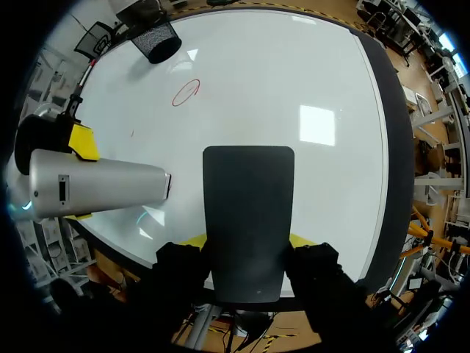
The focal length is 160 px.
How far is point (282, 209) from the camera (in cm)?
8.7
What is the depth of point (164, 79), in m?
0.215
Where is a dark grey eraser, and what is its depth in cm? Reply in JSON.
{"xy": [249, 213], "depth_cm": 8.7}
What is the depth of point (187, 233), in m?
0.207
